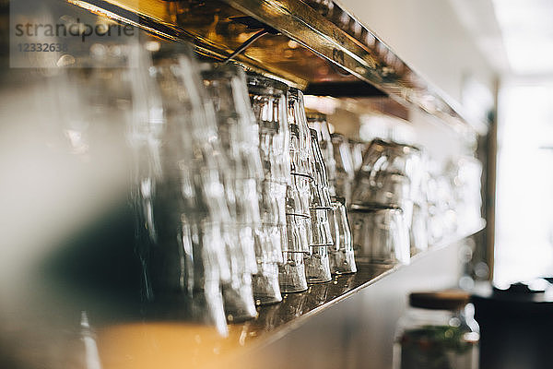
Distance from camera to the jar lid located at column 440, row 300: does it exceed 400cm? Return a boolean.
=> false
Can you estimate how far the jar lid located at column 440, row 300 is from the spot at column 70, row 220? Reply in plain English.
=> Looks like 119.2cm.
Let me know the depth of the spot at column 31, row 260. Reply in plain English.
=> 57.5cm or so.
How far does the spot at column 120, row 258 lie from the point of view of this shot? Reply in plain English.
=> About 59.0cm.
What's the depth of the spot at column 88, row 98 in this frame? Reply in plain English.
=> It's about 54.2cm away.
